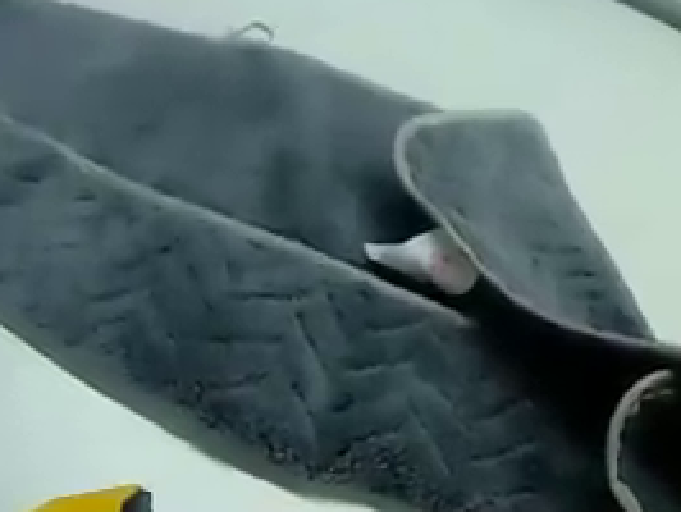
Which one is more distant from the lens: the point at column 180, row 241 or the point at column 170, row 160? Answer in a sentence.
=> That's the point at column 170, row 160.
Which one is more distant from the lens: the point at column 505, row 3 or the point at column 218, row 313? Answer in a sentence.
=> That's the point at column 505, row 3.
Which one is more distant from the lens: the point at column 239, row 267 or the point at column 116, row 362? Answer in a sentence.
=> That's the point at column 239, row 267.
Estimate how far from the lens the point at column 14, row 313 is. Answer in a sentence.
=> The point at column 14, row 313 sits about 17.7 cm away.
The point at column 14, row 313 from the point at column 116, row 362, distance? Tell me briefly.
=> Approximately 5.1 cm.
